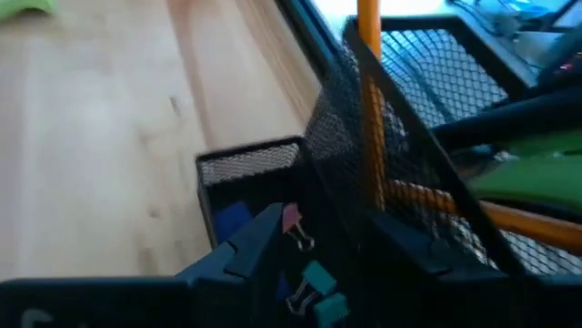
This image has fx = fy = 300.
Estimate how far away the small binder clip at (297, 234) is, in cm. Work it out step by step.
True size ≈ 2.5 cm
Edges: (284, 208), (306, 251)
Apparent size = sqrt((306 - 284)^2 + (251 - 208)^2) = 48 px
Depth = focal length * true size / apparent size = 300 * 2.5 / 48 = 15.6 cm
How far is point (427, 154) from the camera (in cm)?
8.8
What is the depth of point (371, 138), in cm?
11.1
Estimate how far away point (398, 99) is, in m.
0.097
